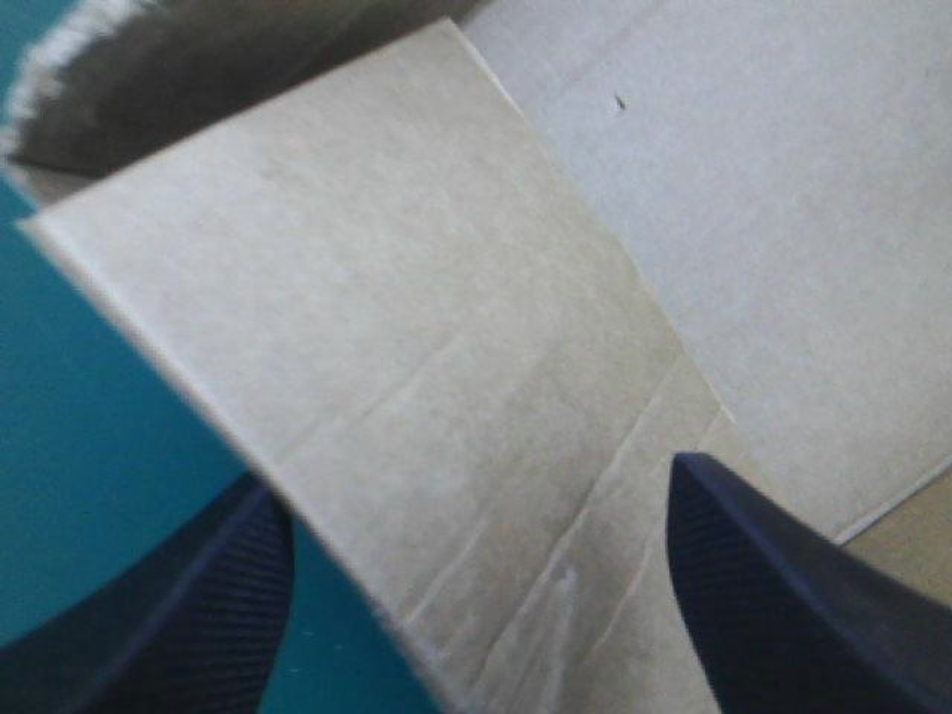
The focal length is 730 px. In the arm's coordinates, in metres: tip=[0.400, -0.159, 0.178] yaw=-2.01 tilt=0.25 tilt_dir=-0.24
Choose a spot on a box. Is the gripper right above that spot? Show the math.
Box: pixel (418, 342)
Where the gripper would land: (480, 505)
Gap right in the picture: about -0.011 m
Gap up in the picture: about 0.027 m
Picture right, in the arm's axes = (cos(yaw), sin(yaw)) = (cos(-2.01), sin(-2.01)) = (-0.425, -0.905)
Picture up, in the arm's axes = (-sin(yaw), cos(yaw)) = (0.905, -0.425)
Move = gap right * picture right + gap up * picture up = -0.011 * (-0.425, -0.905) + 0.027 * (0.905, -0.425) = (0.029, -0.002) m
Goal = tip + move = (0.400, -0.159) + (0.029, -0.002) = (0.429, -0.161) m
Distance to move = sqrt(0.029^2 + (-0.002)^2) = 0.029 m
Lined up (within 0.02 m)? 0.029 >= 0.02, so no
